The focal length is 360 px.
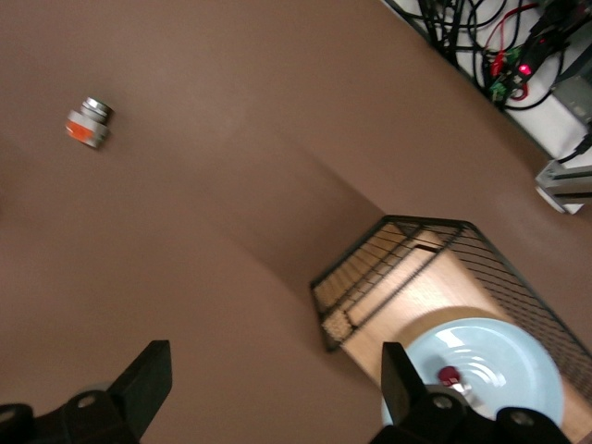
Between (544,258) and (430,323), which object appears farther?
(544,258)

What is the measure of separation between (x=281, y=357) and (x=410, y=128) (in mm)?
393

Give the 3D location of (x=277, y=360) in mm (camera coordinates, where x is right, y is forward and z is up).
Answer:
(-32, 542, -203)

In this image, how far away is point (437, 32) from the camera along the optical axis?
1.701ft

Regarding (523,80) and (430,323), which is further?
(523,80)

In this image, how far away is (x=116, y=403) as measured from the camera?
4.35 inches

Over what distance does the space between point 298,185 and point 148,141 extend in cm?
23.0

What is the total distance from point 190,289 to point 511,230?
49.1cm

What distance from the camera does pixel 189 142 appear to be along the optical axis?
525mm

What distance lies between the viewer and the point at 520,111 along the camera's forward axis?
537 mm

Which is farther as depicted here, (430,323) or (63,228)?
(63,228)

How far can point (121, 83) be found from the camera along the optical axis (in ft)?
1.705

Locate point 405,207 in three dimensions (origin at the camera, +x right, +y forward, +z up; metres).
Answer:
(0.159, 0.533, 0.027)

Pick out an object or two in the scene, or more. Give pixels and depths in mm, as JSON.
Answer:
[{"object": "red button", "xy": [449, 376], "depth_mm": 358}, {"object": "plate", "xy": [524, 370], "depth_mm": 380}]

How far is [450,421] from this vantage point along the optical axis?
0.315ft

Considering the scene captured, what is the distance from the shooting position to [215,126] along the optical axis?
0.524 m

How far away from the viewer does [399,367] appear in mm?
127

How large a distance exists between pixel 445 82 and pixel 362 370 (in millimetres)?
448
